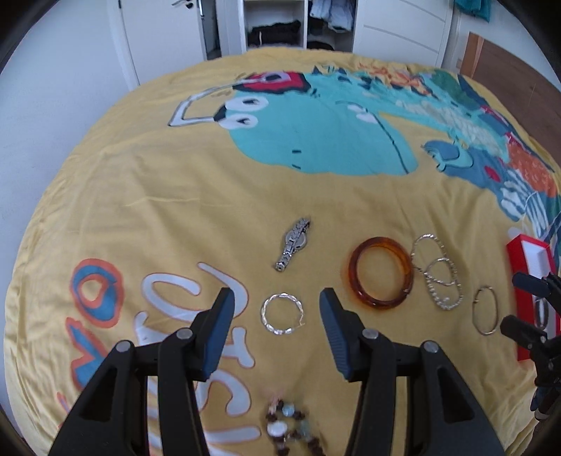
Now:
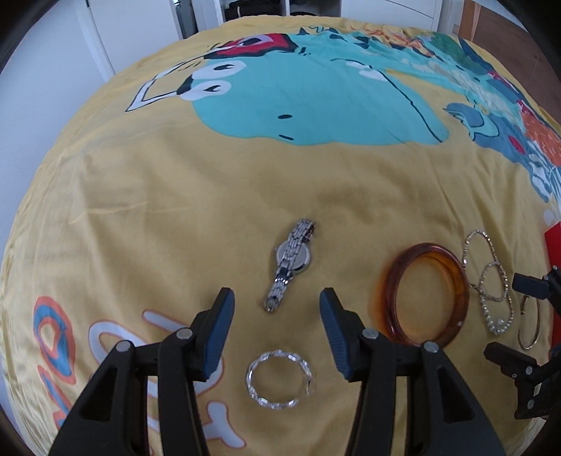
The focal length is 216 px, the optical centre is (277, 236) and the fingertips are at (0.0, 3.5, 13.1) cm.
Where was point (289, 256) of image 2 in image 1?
[293, 238]
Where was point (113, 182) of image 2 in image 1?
[168, 180]
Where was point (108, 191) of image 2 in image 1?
[164, 186]
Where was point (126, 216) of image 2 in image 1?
[183, 205]
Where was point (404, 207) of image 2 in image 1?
[369, 215]
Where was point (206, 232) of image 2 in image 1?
[242, 221]
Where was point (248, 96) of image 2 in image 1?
[270, 132]
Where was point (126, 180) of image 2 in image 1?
[180, 181]
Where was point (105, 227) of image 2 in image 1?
[166, 210]
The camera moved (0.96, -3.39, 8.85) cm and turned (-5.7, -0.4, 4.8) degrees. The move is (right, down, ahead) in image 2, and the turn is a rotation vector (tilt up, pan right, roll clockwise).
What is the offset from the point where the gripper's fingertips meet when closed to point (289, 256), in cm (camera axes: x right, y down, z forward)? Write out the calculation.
Same point in image 1: (293, 238)
Lens distortion: small
Without the rotation = (293, 238) rotated by (5.7, 0.4, -4.8) degrees = (294, 215)
Disparity in y = 215 - 256 = -41 px
Pixels from centre = 215 - 236 = -21 px
Depth = (focal length · move down - pixels from centre · move ahead) / disparity = (216 · (-3.39) - (-21) · 8.85) / (-41) = (-732.24 - (-185.85)) / (-41) = -546.39 / (-41) = 13.3 cm
Right of the camera = (x - centre x) · depth / focal length = (289 - 277) · 13.3 / 216 = 0.7 cm
Down from the camera = (y - centre y) · depth / focal length = (256 - 236) · 13.3 / 216 = 1.2 cm
Offset = (right, down, depth) - fingertips = (0.7, 1.2, 13.3) - (0.0, 3.5, 13.1) = (0.7, -2.3, 0.2) cm
Would the fingertips close on that exact spot? no
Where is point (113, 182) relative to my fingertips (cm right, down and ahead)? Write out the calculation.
Same point in image 1: (168, 180)
Lens distortion: too large to triangulate
Estimated depth ≈ 16.3 cm
Right of the camera ≈ -16.2 cm
Down from the camera ≈ -5.4 cm
Offset = (right, down, depth) - fingertips = (-16.2, -5.4, 16.3) - (0.0, 3.5, 13.1) = (-16.2, -8.9, 3.2) cm
Would the fingertips close on that exact spot? no
